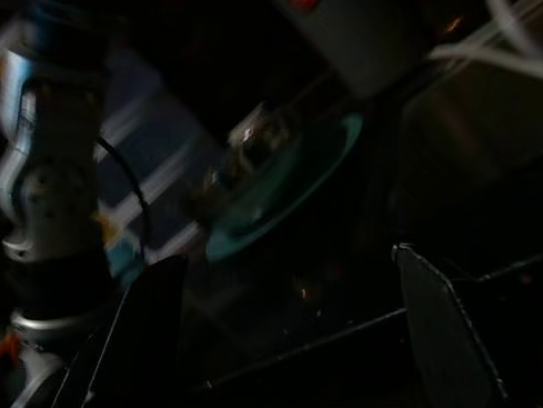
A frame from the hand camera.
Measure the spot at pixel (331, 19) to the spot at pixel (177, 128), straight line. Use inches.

Approx. 14.0 inches

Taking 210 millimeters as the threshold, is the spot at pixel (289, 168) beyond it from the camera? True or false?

True

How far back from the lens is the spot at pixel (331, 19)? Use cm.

Approx. 56.4 centimeters

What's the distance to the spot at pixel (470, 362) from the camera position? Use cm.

Approx. 7.4 centimeters

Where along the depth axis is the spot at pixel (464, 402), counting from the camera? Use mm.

Approx. 76 millimeters

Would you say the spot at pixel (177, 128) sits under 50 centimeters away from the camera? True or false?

False

